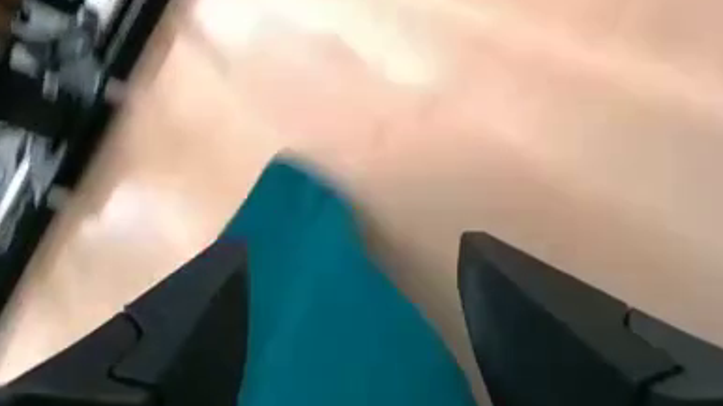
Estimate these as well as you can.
**Question:** Which would the camera see as farther away: the spot at [384, 111] or the spot at [276, 14]?
**Answer:** The spot at [276, 14]

**Question:** What distance separates the spot at [40, 139] from the camera?
**Answer:** 51.1 cm

**Question:** What's the distance to the spot at [268, 94] from the camera position?
**Answer:** 32.2 cm

**Question:** Please report the distance between the lens and the spot at [364, 326].
**Answer:** 21.6 cm

**Question:** In this picture, how far from the camera is the spot at [497, 197]?
**Answer:** 20.2 cm

**Question:** How far back from the lens is the spot at [283, 367]?
**Answer:** 23.6 cm

